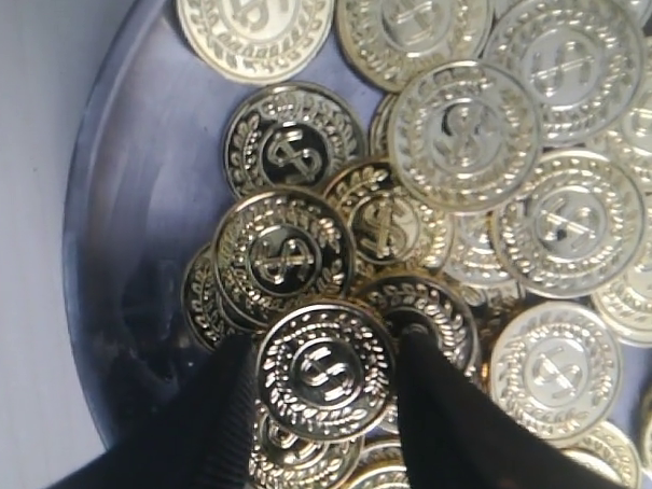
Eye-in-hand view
how far is the surface at (443, 197) from the surface at (364, 381) in real life
Reply in plain English.
About 4 cm apart.
What's the camera depth reading for the surface at (364, 381)? Reply in plain English.
I'd say 12 cm.
What's the depth to the surface at (403, 248)? Reply in plain English.
The surface at (403, 248) sits about 12 cm away.
How distant is the surface at (403, 248) from the surface at (472, 290)? Reply in plain English.
The distance is about 2 cm.
In this picture, how far from the camera is the surface at (648, 131)? Reply in plain English.
I'd estimate 12 cm.
How far is the surface at (175, 172) from me, looking through this camera? Reply in plain English.
Looks like 12 cm.
Say whether the surface at (443, 197) is located less than 20 cm from the camera that shot this.
Yes.
